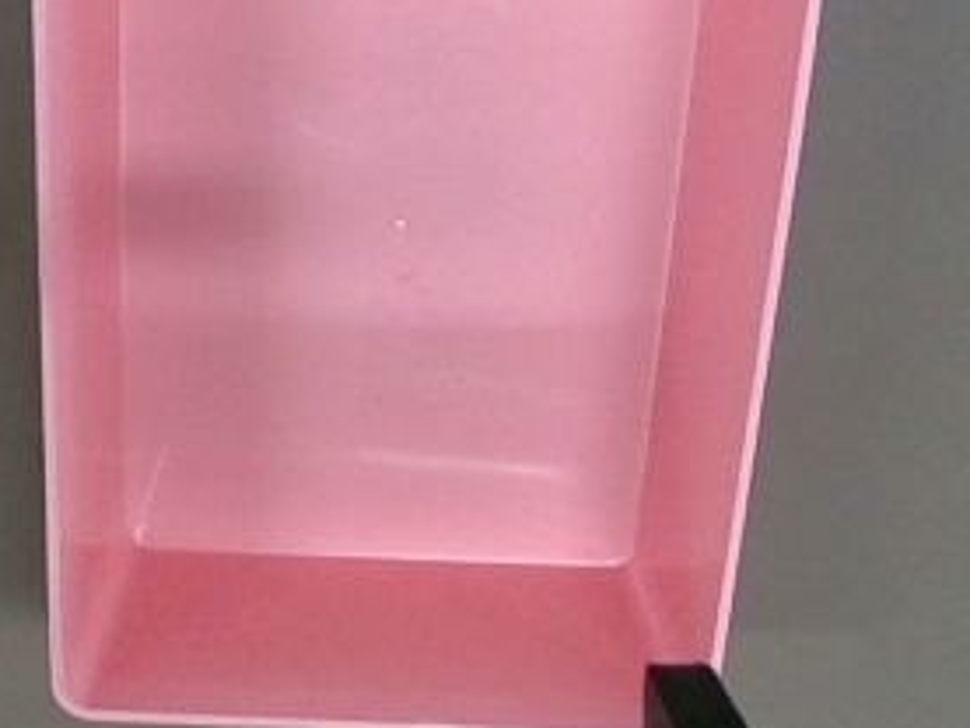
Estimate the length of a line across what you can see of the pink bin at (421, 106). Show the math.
Real size ≈ 24.3 cm
Opposite edges: (44, 261), (775, 291)
Size in pixels = sqrt((775 - 44)^2 + (291 - 261)^2) = 732 px
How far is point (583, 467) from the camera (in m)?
0.57
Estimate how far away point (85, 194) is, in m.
0.49
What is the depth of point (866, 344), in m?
0.55
